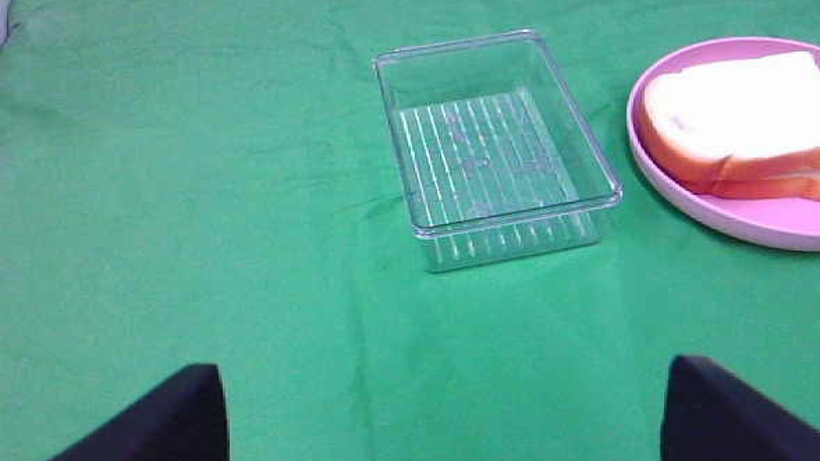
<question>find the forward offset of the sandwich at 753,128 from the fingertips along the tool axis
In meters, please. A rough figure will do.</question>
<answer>About 0.34m.</answer>
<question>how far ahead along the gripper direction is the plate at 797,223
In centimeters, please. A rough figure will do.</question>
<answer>Roughly 33cm ahead of the tips.</answer>
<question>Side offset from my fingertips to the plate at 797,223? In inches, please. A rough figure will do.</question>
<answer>Roughly 10in to the right for the plate at 797,223.</answer>
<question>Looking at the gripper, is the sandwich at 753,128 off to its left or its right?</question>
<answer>Right!</answer>
